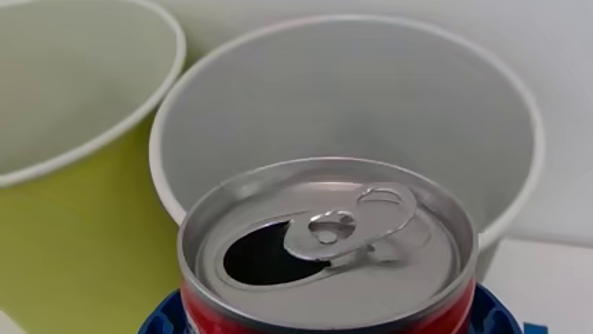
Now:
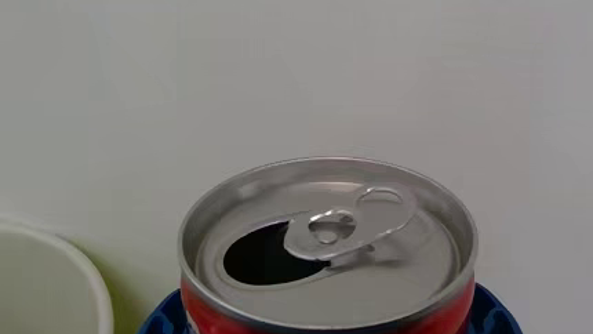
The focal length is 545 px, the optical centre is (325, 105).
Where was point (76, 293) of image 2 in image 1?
[148, 31]
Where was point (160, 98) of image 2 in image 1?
out of view
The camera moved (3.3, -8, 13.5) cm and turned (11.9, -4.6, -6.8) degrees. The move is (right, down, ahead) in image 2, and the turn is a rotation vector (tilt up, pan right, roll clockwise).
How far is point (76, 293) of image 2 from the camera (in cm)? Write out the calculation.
Match in image 1: (148, 31)
Lens distortion: small
Corrected for the turn = (148, 31) rotated by (-11.9, 4.6, 6.8) degrees = (200, 128)
Disparity in y = 128 − 293 = -165 px
Pixels from centre = 128 − 105 = 23 px
Depth = (focal length × move down − pixels from centre × move ahead) ÷ disparity = (545 × (-8) − 23 × 13.5) ÷ (-165) = (-4360 − 310.5) ÷ (-165) = -4670.5 ÷ (-165) = 28.3 cm
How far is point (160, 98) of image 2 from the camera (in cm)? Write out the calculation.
Match in image 1: out of view, so can't triangulate
Estimated depth ≈ 23.2 cm
